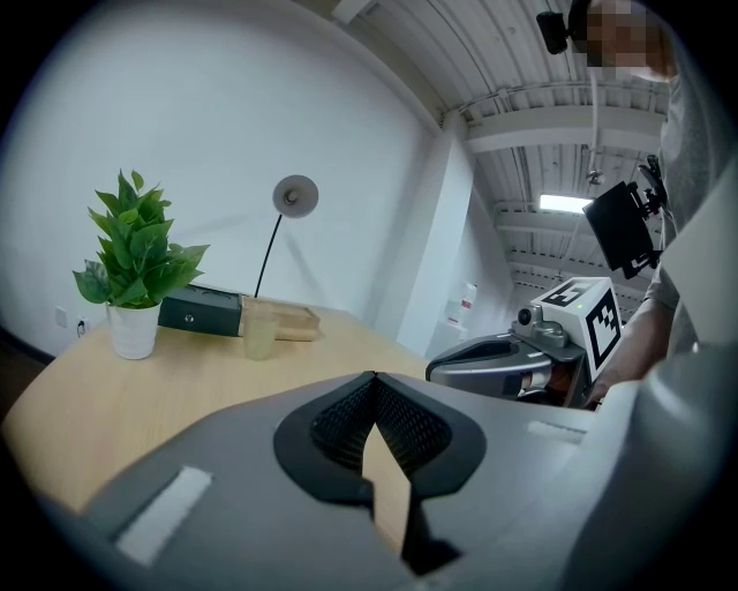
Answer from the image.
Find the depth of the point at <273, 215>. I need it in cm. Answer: Its depth is about 74.6cm.
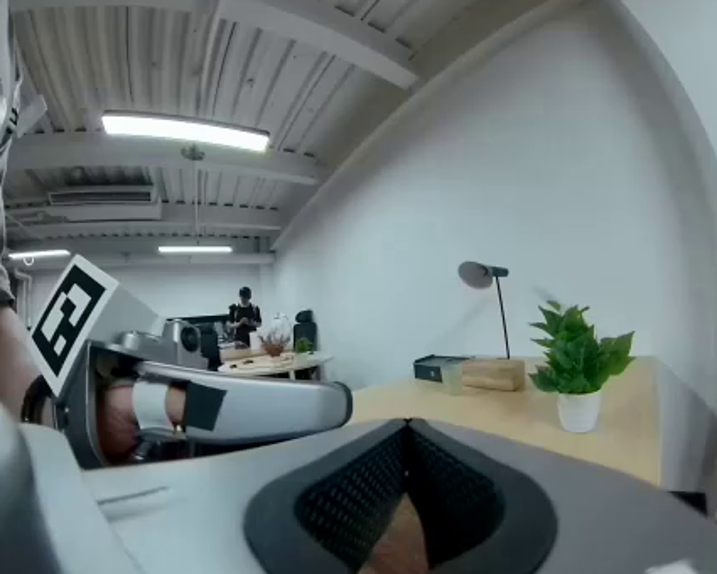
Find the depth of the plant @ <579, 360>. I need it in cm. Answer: Its depth is about 36.6cm.
